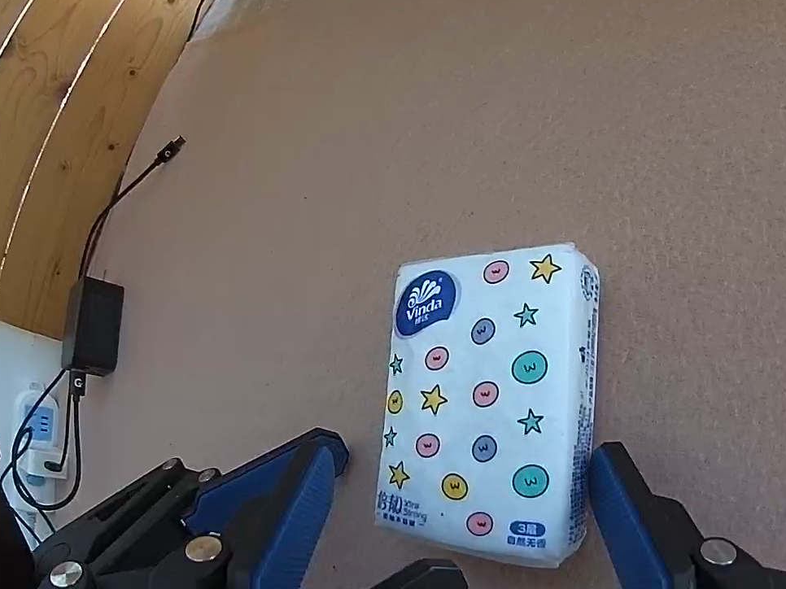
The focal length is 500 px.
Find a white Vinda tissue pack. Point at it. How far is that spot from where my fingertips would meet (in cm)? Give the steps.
Where the fingertips would meet: at (463, 459), depth ≈ 12.9 cm
White Vinda tissue pack: at (488, 411), depth ≈ 11.4 cm
Forward = object depth − fingertip depth = 11.4 − 12.9 = -1.5 cm
Right of the fingertips ≈ 0.6 cm
Down from the fingertips ≈ -1.6 cm
Straight-line distance = √(forward² + right² + down²) = √((-1.5)² + 0.6² + (-1.6)²) = 2.3 cm
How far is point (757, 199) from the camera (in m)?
0.117
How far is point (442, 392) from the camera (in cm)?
12.2
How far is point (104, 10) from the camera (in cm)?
32.5
